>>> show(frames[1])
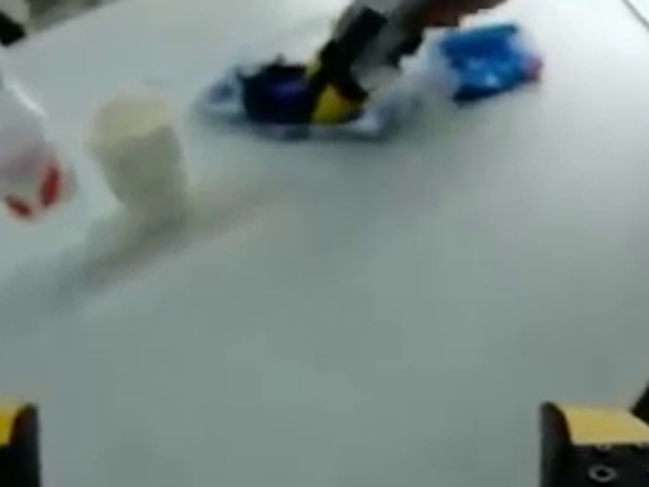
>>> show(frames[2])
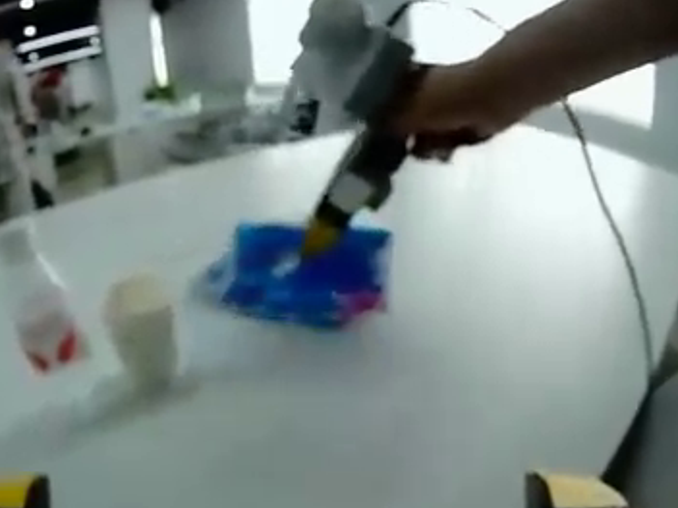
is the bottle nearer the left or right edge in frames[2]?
left
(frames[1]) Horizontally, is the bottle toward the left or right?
left
